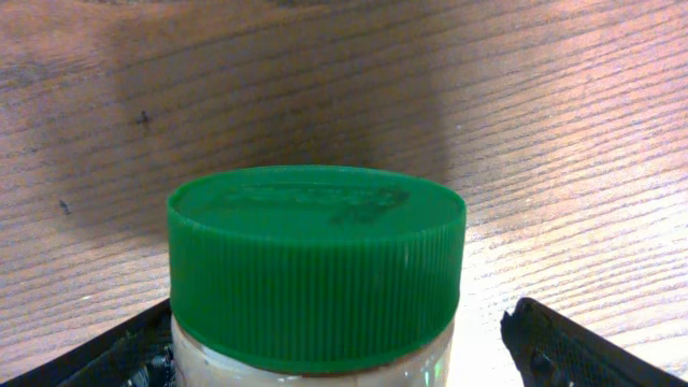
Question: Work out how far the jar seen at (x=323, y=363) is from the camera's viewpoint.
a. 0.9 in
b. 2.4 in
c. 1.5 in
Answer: b

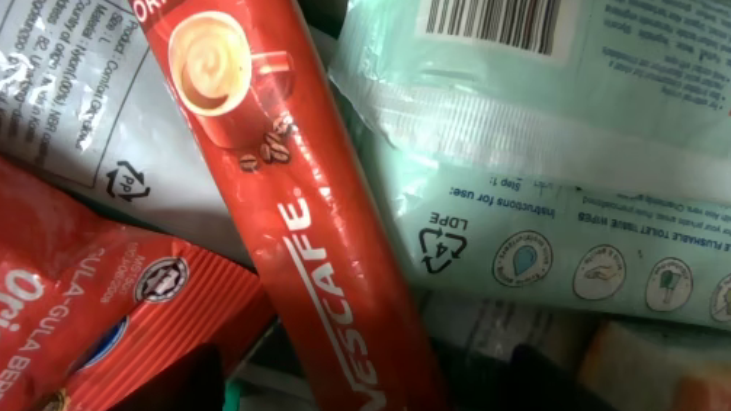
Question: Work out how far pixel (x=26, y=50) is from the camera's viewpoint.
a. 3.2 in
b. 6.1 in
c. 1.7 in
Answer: a

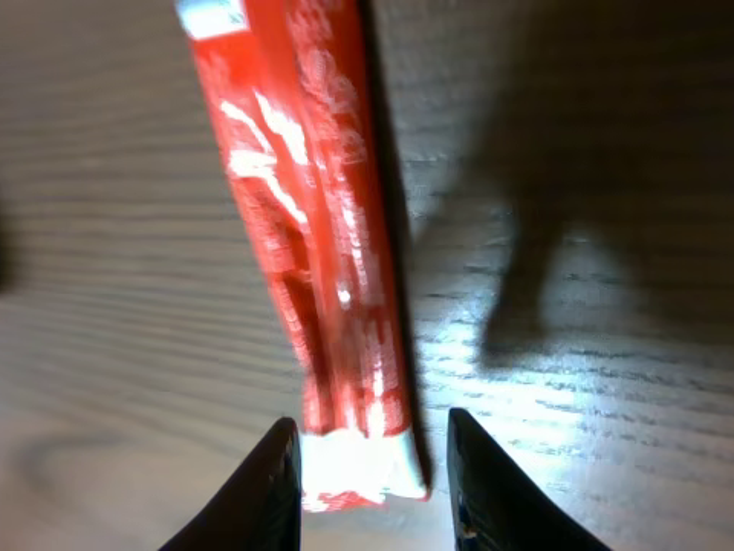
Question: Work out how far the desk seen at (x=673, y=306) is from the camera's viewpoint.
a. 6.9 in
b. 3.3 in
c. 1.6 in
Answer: b

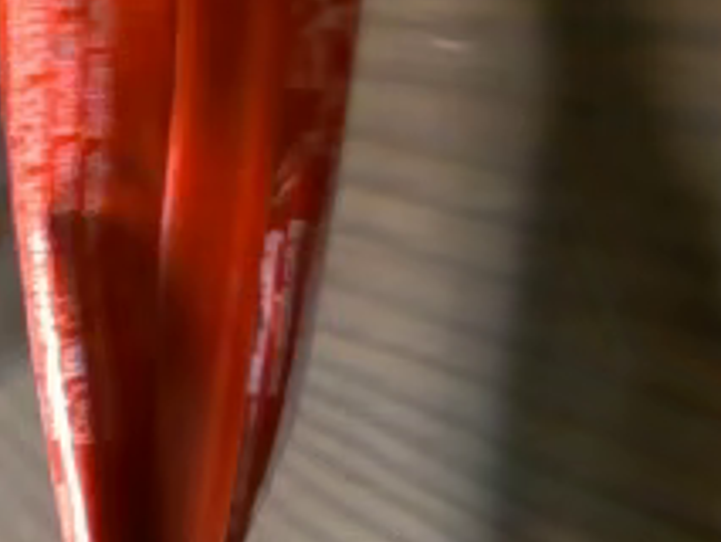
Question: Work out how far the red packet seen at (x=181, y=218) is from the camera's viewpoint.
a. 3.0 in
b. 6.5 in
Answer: a

